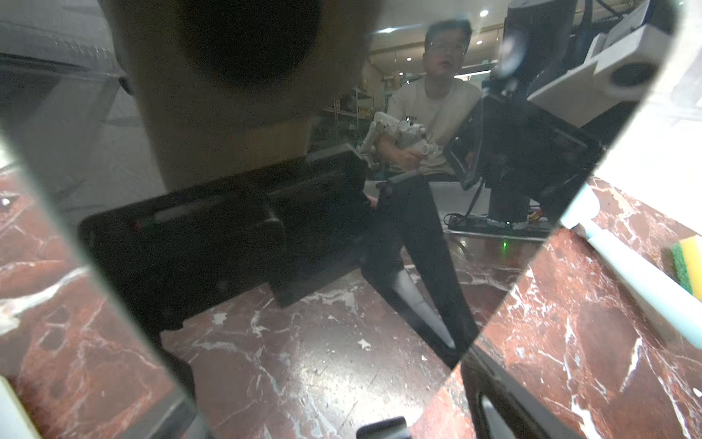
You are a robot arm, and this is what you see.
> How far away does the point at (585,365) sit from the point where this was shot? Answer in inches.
7.4in
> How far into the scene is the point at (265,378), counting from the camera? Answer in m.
0.143m
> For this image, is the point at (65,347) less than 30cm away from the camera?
Yes
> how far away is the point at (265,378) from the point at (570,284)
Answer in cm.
26.2cm
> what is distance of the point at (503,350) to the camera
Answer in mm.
182mm
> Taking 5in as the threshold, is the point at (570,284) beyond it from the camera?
Yes
